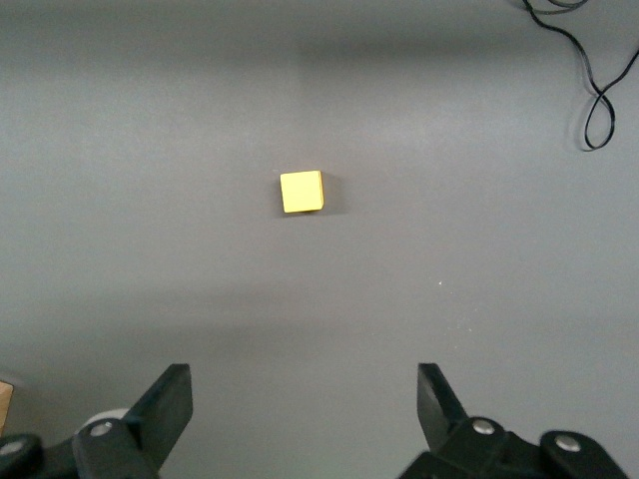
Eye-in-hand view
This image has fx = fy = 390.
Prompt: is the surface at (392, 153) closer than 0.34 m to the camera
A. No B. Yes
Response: A

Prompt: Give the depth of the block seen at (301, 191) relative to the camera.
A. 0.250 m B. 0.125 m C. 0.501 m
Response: C

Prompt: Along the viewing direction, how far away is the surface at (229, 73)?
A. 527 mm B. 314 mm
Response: A

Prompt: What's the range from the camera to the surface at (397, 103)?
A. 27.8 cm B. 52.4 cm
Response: B

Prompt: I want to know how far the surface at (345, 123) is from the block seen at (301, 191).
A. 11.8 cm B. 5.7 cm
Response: A

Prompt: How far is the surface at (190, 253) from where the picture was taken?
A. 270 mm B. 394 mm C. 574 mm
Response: C

